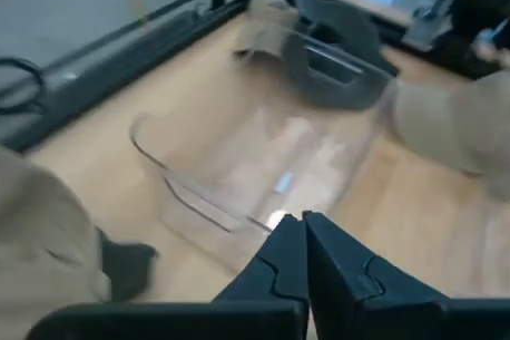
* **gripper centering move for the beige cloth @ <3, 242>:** Left by 18 cm and down by 7 cm
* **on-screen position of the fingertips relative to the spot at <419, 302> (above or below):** Above
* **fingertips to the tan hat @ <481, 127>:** 44 cm
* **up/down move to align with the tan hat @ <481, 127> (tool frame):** Down by 6 cm
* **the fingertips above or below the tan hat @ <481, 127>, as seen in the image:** Below
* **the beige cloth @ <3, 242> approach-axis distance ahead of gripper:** 10 cm
